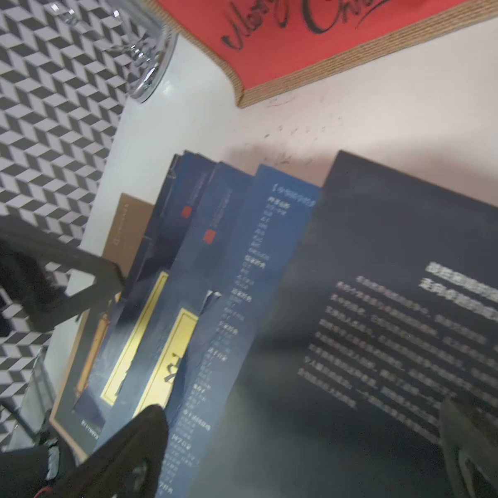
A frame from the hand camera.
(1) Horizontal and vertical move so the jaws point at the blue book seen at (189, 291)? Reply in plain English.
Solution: Needs 5.0 centimetres to the left and 0.2 centimetres up to point at the blue book seen at (189, 291).
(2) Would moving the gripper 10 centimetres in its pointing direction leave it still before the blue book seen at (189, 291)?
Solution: No
